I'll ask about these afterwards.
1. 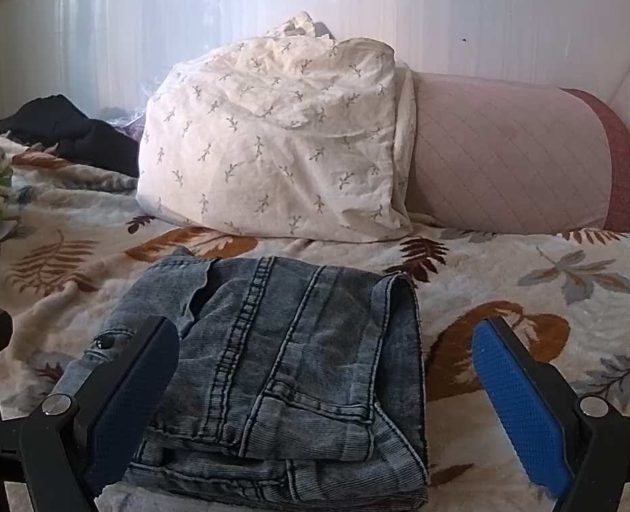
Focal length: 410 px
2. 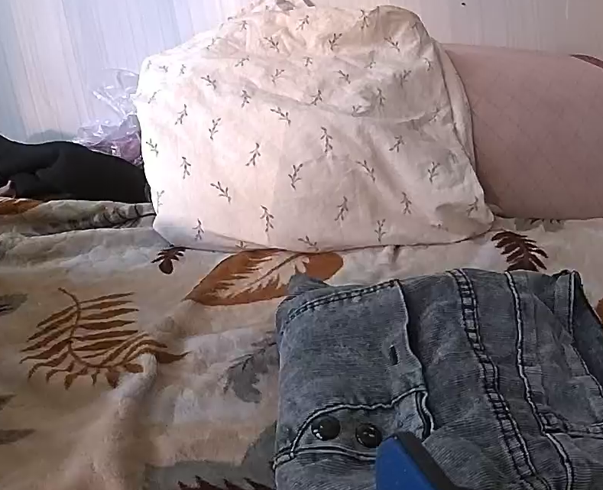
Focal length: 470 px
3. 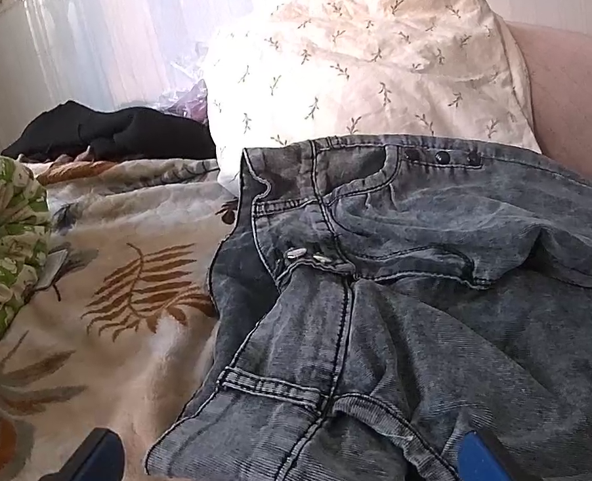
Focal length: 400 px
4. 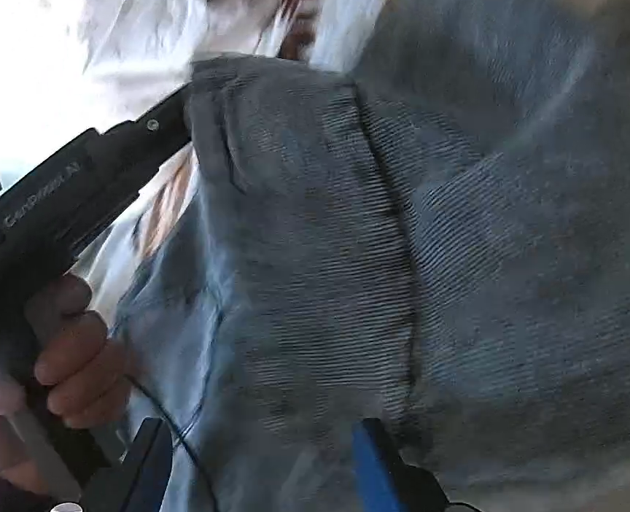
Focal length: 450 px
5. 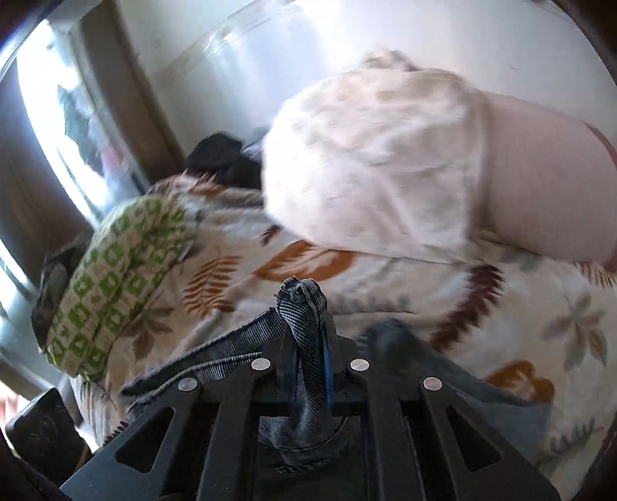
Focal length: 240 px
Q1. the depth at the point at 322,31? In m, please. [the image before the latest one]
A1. About 0.272 m

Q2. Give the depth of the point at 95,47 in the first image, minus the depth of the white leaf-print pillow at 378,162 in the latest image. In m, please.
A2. 0.561 m

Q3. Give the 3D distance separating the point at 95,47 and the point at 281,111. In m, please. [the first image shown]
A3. About 0.711 m

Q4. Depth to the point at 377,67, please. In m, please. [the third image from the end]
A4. About 0.395 m

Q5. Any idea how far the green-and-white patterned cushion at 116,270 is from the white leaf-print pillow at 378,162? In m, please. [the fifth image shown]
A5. About 0.486 m

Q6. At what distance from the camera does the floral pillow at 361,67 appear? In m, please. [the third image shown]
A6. About 0.398 m

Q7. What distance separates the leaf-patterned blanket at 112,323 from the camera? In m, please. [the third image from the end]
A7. About 0.296 m

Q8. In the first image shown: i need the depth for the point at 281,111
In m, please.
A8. About 0.522 m

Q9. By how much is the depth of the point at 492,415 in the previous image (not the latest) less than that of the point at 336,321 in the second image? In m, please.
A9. 0.154 m

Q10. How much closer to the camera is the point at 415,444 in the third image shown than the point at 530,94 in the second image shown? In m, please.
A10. 0.422 m

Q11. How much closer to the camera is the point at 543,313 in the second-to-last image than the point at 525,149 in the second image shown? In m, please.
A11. 0.454 m

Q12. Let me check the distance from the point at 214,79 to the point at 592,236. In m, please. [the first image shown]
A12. About 0.620 m

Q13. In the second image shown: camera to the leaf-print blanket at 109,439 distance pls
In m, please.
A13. About 0.244 m

